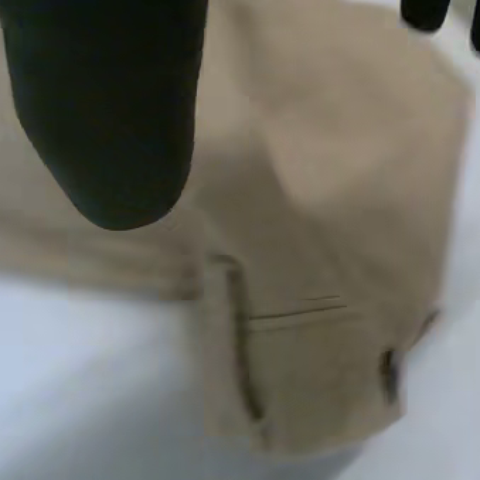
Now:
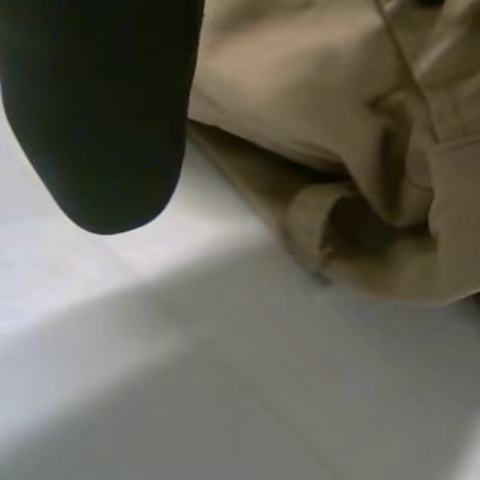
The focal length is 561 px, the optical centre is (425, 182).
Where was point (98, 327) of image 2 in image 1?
[34, 315]
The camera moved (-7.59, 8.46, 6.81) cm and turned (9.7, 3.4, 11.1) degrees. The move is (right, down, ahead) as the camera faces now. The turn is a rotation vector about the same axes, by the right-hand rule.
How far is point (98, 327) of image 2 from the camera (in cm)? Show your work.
In image 1: (34, 315)
Lens distortion: too large to triangulate
Depth by eye ≈ 12.8 cm
